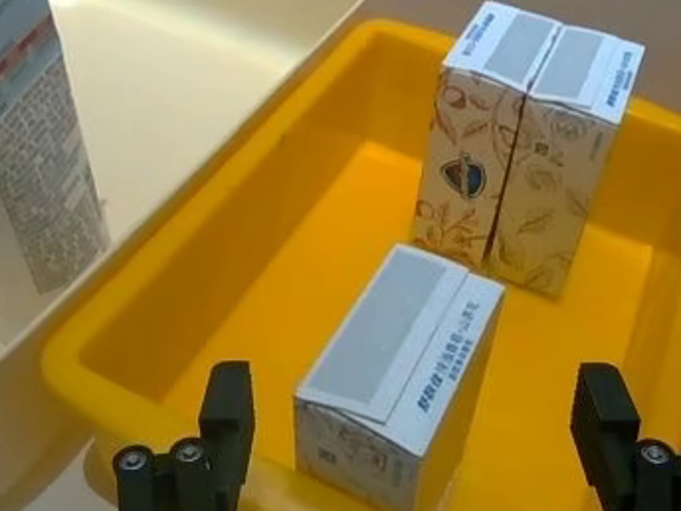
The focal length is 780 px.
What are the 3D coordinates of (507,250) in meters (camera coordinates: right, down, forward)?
(0.074, -0.002, 0.341)

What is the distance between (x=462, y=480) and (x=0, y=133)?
0.199 metres

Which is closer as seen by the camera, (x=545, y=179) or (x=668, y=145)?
(x=545, y=179)

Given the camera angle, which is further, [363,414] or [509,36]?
[509,36]

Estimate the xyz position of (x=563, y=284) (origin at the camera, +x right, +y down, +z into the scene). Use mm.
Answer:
(98, 13, 339)

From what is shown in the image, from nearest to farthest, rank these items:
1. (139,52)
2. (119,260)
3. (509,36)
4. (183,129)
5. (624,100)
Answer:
(119,260) → (624,100) → (509,36) → (183,129) → (139,52)

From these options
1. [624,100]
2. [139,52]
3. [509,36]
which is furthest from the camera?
[139,52]

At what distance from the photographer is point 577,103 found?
0.280 m

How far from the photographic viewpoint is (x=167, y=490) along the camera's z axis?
14.7cm

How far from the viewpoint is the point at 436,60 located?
1.201 ft

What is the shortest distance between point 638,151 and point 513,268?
0.263 ft

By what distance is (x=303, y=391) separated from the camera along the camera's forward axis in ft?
0.626

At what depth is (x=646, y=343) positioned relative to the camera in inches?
11.78

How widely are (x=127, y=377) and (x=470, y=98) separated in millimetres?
163

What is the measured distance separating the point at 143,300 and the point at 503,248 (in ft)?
0.530

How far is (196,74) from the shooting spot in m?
0.452

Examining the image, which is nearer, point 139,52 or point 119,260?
point 119,260

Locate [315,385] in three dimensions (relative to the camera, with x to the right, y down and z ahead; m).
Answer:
(-0.006, 0.032, 0.192)

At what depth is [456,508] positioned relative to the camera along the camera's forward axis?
0.284 m

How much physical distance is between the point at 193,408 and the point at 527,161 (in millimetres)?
162

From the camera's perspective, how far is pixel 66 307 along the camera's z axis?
23.5 centimetres

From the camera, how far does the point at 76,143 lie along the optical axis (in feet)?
0.902

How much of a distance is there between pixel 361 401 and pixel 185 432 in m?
0.056
